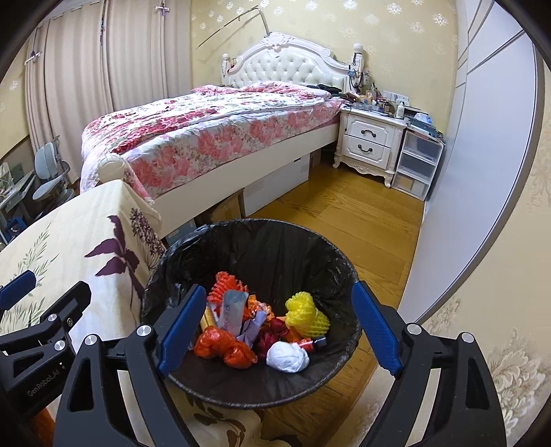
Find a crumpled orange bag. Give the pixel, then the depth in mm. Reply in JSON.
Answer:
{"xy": [224, 347], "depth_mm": 222}

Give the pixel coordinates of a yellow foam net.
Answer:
(305, 313)

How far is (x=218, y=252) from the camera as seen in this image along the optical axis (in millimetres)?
333

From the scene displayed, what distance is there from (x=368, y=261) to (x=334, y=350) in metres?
0.890

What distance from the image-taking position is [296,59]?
1.673 meters

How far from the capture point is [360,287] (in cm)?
10.4

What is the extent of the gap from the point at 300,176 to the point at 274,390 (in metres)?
1.464

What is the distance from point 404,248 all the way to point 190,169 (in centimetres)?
116.8

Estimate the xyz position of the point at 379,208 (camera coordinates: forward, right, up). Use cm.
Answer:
(135.9, 70.8, 16.1)

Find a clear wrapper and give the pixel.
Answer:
[234,309]

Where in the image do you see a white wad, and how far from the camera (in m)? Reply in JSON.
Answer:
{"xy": [288, 356], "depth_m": 0.216}

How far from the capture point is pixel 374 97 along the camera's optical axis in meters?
1.466

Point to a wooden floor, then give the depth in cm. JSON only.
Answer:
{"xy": [362, 220], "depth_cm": 125.7}

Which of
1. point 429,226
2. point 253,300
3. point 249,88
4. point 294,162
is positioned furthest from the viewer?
point 249,88

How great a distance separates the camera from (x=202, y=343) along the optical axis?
22.1cm

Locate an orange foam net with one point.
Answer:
(226, 285)

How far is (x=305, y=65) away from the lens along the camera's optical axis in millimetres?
1661

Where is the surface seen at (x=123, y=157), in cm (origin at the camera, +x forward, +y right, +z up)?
(51.5, -49.5, 23.7)

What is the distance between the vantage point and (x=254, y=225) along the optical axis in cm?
33.8

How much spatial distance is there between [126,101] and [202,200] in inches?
98.53

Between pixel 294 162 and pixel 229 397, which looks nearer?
pixel 229 397

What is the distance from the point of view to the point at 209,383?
0.170m

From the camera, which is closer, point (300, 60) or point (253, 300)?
point (253, 300)
